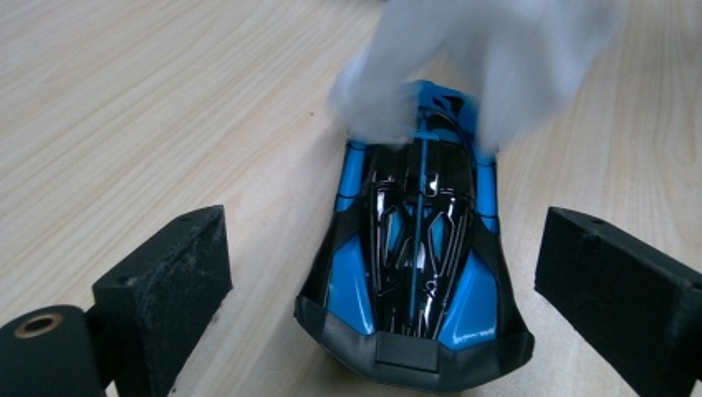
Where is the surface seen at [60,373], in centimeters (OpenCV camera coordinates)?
(-3.9, 2.4, 4.8)

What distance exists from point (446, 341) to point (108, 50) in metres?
0.277

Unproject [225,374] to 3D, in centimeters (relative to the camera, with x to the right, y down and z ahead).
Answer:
(-4.3, 6.2, 12.4)

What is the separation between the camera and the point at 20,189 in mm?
173

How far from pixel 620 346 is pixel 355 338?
0.061 metres

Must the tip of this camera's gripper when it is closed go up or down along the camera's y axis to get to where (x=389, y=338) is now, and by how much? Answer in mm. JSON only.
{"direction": "down", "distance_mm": 33}

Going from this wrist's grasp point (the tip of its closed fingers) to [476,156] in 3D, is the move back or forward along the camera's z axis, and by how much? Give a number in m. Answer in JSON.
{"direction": "forward", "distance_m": 0.036}

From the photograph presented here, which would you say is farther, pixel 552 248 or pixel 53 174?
pixel 53 174

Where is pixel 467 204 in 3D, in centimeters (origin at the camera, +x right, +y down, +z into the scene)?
(4.2, 0.2, 12.8)

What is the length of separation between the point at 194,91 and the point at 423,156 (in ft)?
0.498

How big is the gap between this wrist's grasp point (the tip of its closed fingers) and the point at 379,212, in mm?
14

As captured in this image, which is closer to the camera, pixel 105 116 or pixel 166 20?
pixel 105 116

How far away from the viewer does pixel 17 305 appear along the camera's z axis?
14.0cm

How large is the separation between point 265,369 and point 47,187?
5.67 inches

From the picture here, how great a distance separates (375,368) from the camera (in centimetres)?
9.5

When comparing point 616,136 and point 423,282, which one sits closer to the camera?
point 423,282

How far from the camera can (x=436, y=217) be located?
123 millimetres

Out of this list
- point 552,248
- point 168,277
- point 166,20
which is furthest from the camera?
point 166,20

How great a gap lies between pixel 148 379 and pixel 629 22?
0.341 metres

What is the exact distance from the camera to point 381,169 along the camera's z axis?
0.138m

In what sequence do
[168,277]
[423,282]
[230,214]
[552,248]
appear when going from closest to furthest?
[168,277]
[552,248]
[423,282]
[230,214]

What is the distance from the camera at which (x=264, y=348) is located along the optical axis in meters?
0.129

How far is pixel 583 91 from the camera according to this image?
8.24 inches

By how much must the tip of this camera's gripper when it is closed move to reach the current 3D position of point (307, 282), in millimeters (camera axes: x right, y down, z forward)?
(-24, 21, 3)

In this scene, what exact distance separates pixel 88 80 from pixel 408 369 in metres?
0.251

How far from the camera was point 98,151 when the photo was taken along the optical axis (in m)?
0.188

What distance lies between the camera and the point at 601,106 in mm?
202
